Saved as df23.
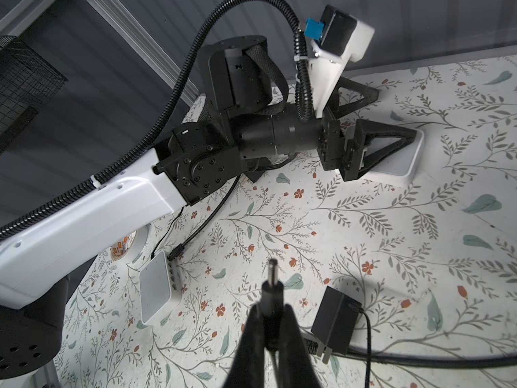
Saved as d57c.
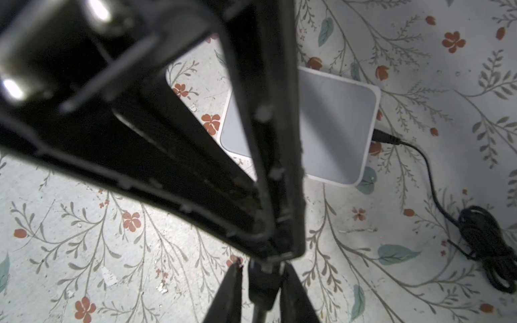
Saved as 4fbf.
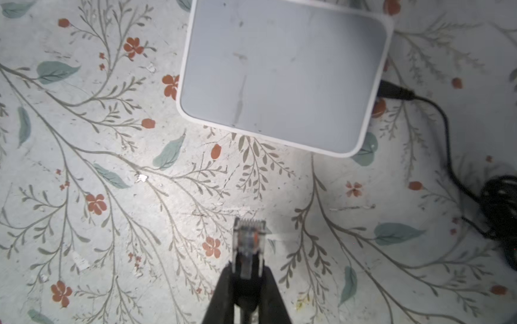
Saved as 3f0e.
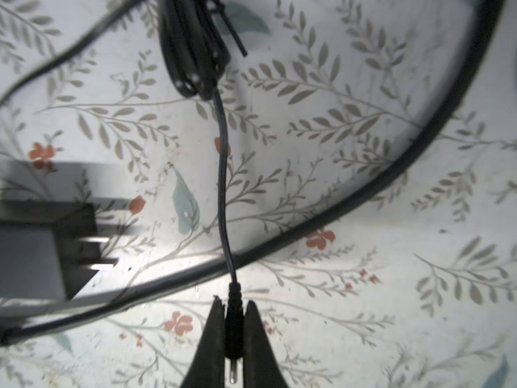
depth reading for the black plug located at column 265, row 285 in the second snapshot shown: 8.0 cm.
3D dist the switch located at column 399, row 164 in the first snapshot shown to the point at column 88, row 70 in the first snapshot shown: 75.0 cm.
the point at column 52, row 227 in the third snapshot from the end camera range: 18.6 cm.
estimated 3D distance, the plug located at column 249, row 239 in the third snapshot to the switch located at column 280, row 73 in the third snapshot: 7.9 cm.
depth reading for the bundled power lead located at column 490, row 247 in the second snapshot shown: 15.7 cm.
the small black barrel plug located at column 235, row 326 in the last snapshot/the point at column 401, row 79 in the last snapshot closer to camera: The small black barrel plug located at column 235, row 326 in the last snapshot.
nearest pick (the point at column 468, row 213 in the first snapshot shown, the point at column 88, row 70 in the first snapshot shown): The point at column 468, row 213 in the first snapshot shown.
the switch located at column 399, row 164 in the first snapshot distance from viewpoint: 27.0 cm.
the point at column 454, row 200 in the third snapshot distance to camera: 13.3 cm.
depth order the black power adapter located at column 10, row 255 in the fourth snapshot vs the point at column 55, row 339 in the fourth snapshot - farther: The point at column 55, row 339 in the fourth snapshot.
